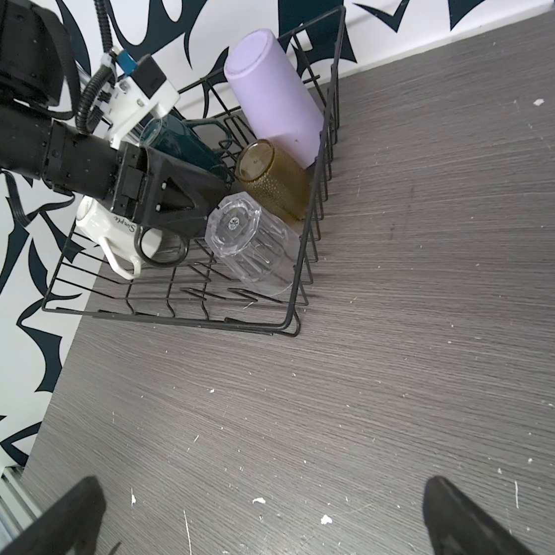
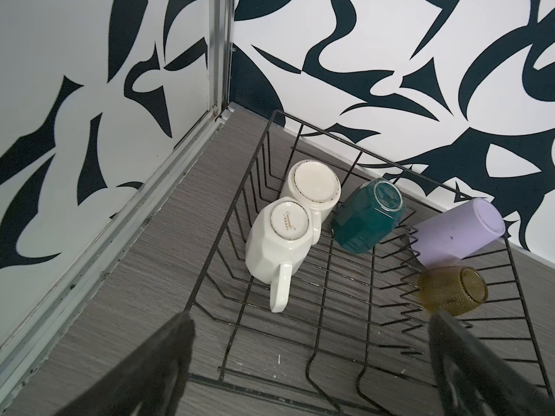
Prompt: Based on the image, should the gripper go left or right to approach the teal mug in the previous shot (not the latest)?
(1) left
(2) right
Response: 1

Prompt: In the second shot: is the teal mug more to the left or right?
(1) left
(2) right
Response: 2

